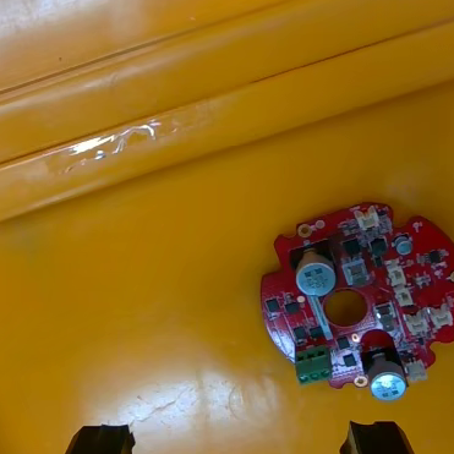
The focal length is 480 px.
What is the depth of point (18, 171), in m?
0.185
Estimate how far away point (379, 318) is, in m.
0.216
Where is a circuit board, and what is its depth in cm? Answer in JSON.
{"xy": [413, 288], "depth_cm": 20.9}
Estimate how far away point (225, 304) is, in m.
0.220
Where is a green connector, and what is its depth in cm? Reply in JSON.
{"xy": [316, 364], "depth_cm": 21.6}
